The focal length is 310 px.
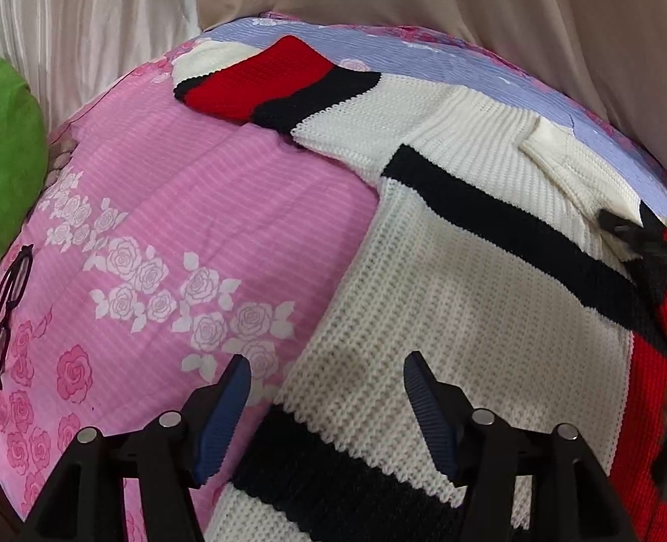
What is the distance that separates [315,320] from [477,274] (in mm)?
101

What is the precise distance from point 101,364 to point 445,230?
0.23 m

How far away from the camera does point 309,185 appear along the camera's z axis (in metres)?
0.20

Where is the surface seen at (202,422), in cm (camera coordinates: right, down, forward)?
(-3.6, 4.1, 7.1)

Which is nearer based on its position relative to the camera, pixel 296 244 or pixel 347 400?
pixel 347 400

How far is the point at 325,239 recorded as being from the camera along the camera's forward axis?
0.18 m

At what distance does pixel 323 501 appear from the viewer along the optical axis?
11.2 centimetres

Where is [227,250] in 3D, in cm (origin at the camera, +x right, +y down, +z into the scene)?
(-6.4, -1.2, 17.8)

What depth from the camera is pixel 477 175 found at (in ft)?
0.70

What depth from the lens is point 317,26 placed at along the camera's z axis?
37.4 centimetres

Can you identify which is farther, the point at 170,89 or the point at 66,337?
the point at 170,89

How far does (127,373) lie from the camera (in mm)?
139

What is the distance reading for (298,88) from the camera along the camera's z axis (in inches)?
10.00

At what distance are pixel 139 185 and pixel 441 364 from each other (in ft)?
0.83

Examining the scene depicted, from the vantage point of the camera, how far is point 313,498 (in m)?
0.11

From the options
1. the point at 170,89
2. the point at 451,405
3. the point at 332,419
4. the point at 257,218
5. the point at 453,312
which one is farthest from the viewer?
the point at 170,89

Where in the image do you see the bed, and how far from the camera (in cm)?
[187, 212], 19.0 cm

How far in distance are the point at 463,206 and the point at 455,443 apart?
0.17m
